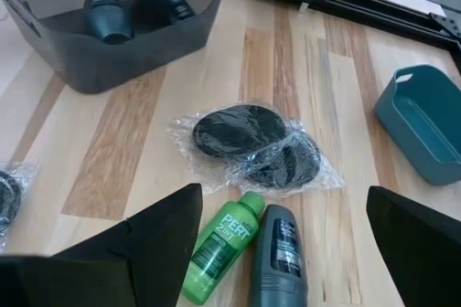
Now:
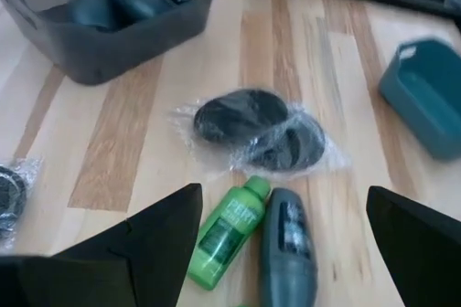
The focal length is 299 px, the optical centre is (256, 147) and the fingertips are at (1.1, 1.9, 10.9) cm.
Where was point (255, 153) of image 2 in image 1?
[252, 168]
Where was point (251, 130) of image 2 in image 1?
[249, 145]
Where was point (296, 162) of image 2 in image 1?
[292, 179]
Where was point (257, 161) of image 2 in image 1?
[253, 177]
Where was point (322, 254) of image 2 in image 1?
[313, 273]
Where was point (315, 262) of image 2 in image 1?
[305, 281]
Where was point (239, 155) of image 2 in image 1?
[235, 170]
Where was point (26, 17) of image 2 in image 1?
[30, 25]
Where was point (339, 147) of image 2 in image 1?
[334, 166]
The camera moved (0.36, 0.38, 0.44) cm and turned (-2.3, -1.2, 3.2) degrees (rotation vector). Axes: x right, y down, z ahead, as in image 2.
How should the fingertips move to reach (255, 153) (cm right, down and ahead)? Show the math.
Match in image 1: (252, 168)
Lens distortion: small
Corrected for the turn = (252, 168) rotated by (2.3, 1.2, -3.2) degrees = (259, 156)
Shift in x = 259 - 255 = 4 px, too small to triangulate
Depth: about 28.8 cm
Right of the camera = (x - centre x) * depth / focal length = (255 - 256) * 28.8 / 299 = -0.1 cm
Down from the camera = (y - centre y) * depth / focal length = (153 - 147) * 28.8 / 299 = 0.6 cm
Offset = (right, down, depth) - fingertips = (-0.1, 0.6, 28.8) - (1.1, 1.9, 10.9) = (-1.2, -1.3, 17.9) cm
If I closed now, would that point be between the fingertips? no
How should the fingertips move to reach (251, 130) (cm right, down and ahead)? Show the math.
Match in image 1: (249, 145)
Lens distortion: small
Corrected for the turn = (249, 145) rotated by (2.3, 1.2, -3.2) degrees = (255, 133)
Shift in x = 255 - 251 = 4 px, too small to triangulate
Depth: about 29.4 cm
Right of the camera = (x - centre x) * depth / focal length = (251 - 256) * 29.4 / 299 = -0.5 cm
Down from the camera = (y - centre y) * depth / focal length = (130 - 147) * 29.4 / 299 = -1.7 cm
Offset = (right, down, depth) - fingertips = (-0.5, -1.7, 29.4) - (1.1, 1.9, 10.9) = (-1.6, -3.6, 18.5) cm
If I closed now, would that point be between the fingertips? no
